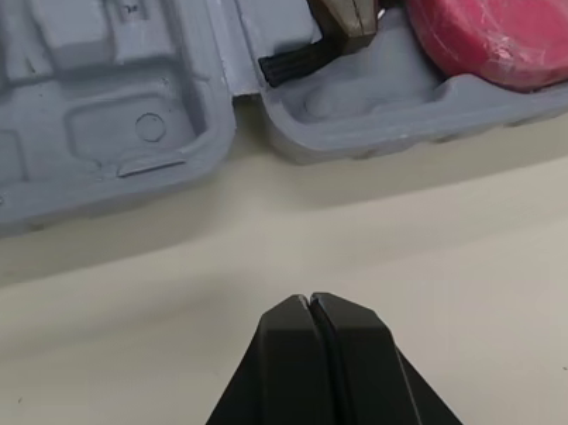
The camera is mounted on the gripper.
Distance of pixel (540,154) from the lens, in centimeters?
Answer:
approximately 18.1 cm
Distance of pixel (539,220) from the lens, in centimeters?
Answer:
approximately 17.5 cm
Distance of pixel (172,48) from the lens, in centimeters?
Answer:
approximately 14.3 cm
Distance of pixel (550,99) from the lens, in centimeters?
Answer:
approximately 15.6 cm
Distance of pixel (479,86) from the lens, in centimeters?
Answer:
approximately 15.3 cm
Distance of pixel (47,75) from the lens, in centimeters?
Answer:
approximately 14.1 cm
